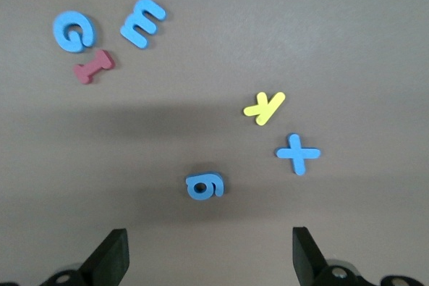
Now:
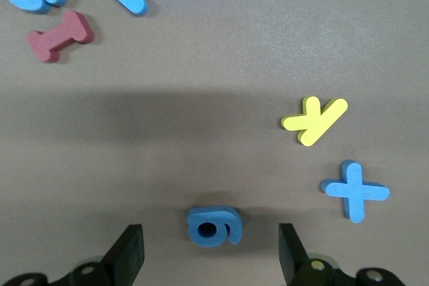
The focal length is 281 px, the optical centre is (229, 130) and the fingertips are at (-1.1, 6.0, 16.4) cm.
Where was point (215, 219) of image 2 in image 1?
[205, 180]
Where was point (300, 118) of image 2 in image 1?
[254, 107]
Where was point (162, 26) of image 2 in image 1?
[159, 54]
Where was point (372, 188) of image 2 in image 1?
[308, 150]
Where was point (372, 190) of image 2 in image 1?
[308, 152]
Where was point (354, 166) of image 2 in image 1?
[294, 136]
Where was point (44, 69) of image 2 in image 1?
[84, 89]
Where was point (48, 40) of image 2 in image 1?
[86, 70]
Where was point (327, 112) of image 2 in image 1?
[271, 102]
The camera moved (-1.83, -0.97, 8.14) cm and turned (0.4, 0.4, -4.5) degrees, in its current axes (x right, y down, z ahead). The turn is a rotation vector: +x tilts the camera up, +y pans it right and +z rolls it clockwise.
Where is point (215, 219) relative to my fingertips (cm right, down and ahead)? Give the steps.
Match in image 1: (205, 180)
Lens distortion: small
Corrected for the turn = (205, 180) rotated by (-0.4, -0.4, 4.5) degrees = (199, 180)
Disparity in y = 180 - 219 = -39 px
Pixels from centre = 180 - 130 = 50 px
Depth = (focal length * move down - pixels from centre * move ahead) / disparity = (281 * (-0.97) - 50 * 8.14) / (-39) = (-272.57 - 407) / (-39) = -679.57 / (-39) = 17.4 cm
Right of the camera = (x - centre x) * depth / focal length = (215 - 229) * 17.4 / 281 = -0.9 cm
Down from the camera = (y - centre y) * depth / focal length = (219 - 130) * 17.4 / 281 = 5.5 cm
Offset = (right, down, depth) - fingertips = (-0.9, 5.5, 17.4) - (-1.1, 6.0, 16.4) = (0.2, -0.5, 1.0) cm
Is that point where the fingertips would close? maybe
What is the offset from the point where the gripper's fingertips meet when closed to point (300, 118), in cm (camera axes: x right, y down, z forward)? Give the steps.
Match in image 1: (254, 107)
Lens distortion: small
Corrected for the turn = (254, 107) rotated by (-0.4, -0.4, 4.5) degrees = (254, 111)
Disparity in x = 254 - 300 = -46 px
Pixels from centre = 254 - 229 = 25 px
Depth = (focal length * move right - pixels from centre * move ahead) / disparity = (281 * (-1.83) - 25 * 8.14) / (-46) = (-514.23 - 203.5) / (-46) = -717.73 / (-46) = 15.6 cm
Right of the camera = (x - centre x) * depth / focal length = (300 - 229) * 15.6 / 281 = 3.9 cm
Down from the camera = (y - centre y) * depth / focal length = (118 - 130) * 15.6 / 281 = -0.7 cm
Offset = (right, down, depth) - fingertips = (3.9, -0.7, 15.6) - (-1.1, 6.0, 16.4) = (5.0, -6.7, -0.8) cm
Is that point where the fingertips would close? no
